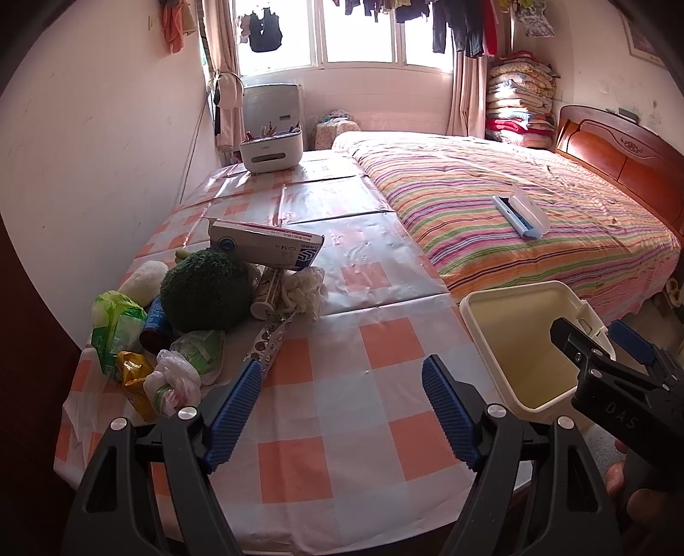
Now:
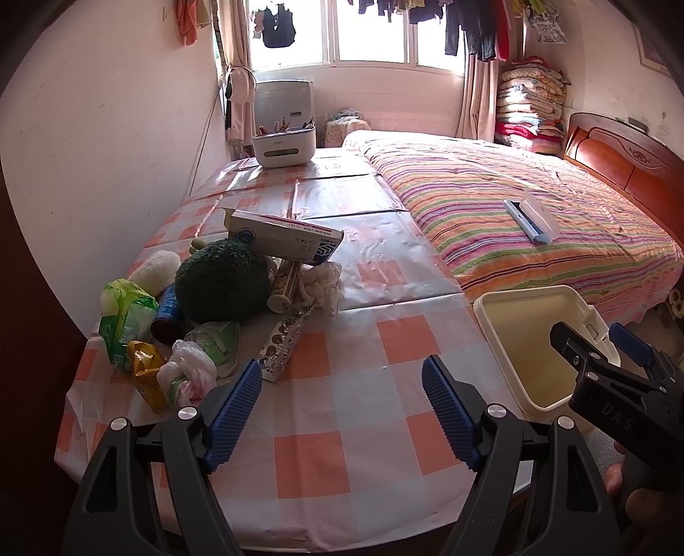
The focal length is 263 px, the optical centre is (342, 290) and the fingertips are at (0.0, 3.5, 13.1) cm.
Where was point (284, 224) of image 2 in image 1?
[264, 231]
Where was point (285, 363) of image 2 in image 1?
[268, 370]
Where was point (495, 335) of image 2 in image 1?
[481, 335]
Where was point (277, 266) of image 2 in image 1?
[260, 273]
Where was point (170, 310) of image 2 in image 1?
[157, 320]
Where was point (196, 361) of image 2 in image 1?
[180, 370]
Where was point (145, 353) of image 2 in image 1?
[133, 363]
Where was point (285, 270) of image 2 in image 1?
[267, 277]
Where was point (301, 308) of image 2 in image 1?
[283, 314]
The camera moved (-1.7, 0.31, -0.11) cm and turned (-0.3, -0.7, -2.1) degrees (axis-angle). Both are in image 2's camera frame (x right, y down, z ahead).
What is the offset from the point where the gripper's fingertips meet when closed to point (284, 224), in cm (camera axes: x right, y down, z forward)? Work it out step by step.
Match in image 1: (264, 231)
Lens distortion: too large to triangulate
Depth ≈ 28.3 cm
Right of the camera ≈ -6.4 cm
Down from the camera ≈ -7.4 cm
Offset = (right, down, depth) - fingertips = (-6.4, -7.4, 28.3) - (0.0, 3.5, 13.1) = (-6.4, -10.9, 15.2) cm
Would closing now pinch that exact spot? no
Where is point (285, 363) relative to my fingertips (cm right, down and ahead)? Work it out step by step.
Match in image 1: (268, 370)
Lens distortion: too large to triangulate
Depth ≈ 24.4 cm
Right of the camera ≈ -5.4 cm
Down from the camera ≈ 7.1 cm
Offset = (right, down, depth) - fingertips = (-5.4, 7.1, 24.4) - (0.0, 3.5, 13.1) = (-5.4, 3.6, 11.3) cm
Would closing now pinch that exact spot? no
